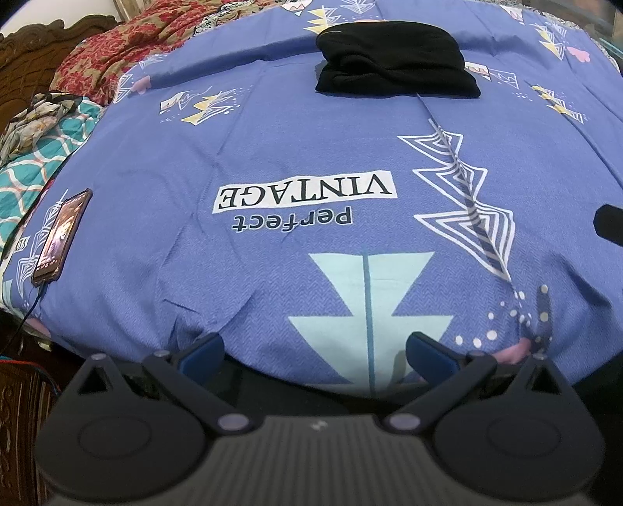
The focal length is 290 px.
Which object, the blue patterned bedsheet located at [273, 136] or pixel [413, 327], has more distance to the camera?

That's the blue patterned bedsheet located at [273, 136].

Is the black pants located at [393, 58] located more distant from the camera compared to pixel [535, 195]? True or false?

true

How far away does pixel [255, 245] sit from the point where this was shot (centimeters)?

Roughly 21.8 cm.

